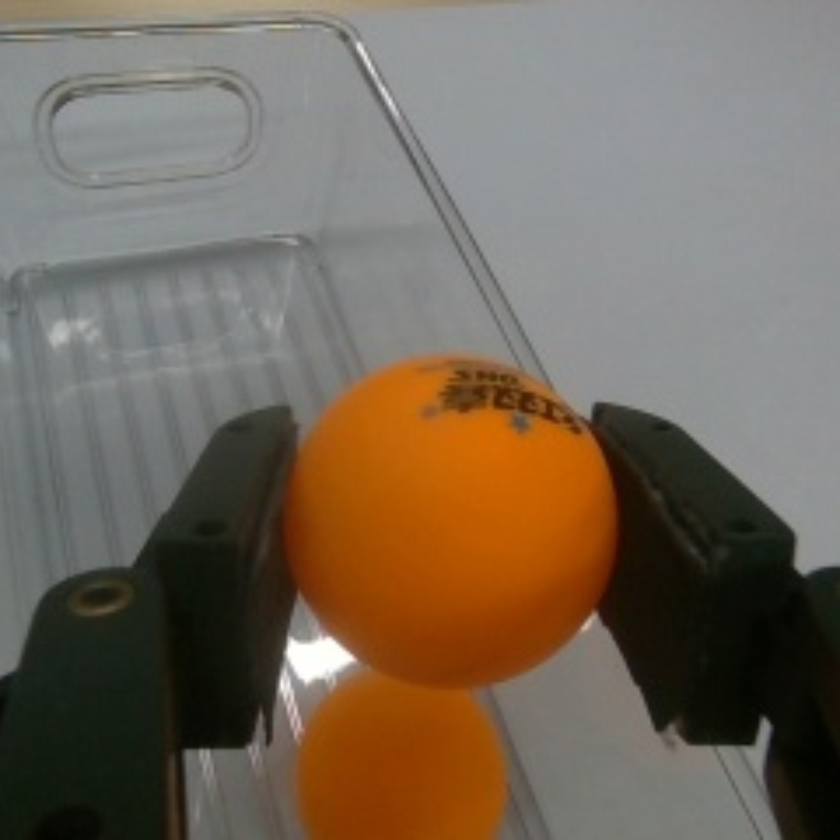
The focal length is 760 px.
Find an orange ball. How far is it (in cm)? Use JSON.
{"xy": [453, 488], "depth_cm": 6.6}
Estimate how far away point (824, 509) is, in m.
0.224
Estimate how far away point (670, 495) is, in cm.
7.5
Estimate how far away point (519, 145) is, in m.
0.287
